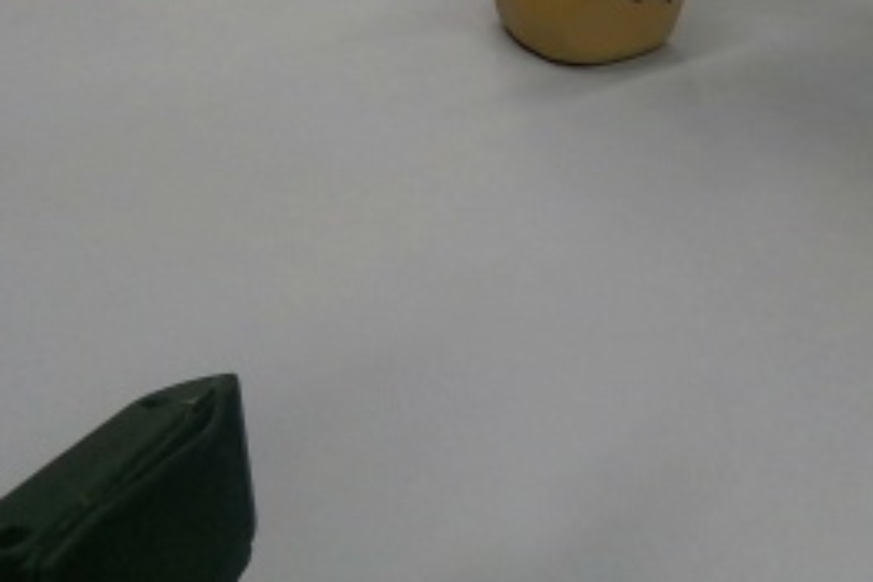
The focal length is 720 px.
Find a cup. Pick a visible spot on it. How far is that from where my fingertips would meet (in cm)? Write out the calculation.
Where the fingertips would meet: at (577, 405), depth ≈ 11.4 cm
Cup: at (593, 8), depth ≈ 28.9 cm
Forward = object depth - fingertip depth = 28.9 - 11.4 = 17.5 cm
Right of the fingertips ≈ 2.1 cm
Down from the fingertips ≈ -14.8 cm
Straight-line distance = sqrt(forward^2 + right^2 + down^2) = sqrt(17.5^2 + 2.1^2 + (-14.8)^2) = 23.0 cm
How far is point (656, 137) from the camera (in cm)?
27.5
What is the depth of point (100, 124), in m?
0.242
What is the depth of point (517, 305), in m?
0.202
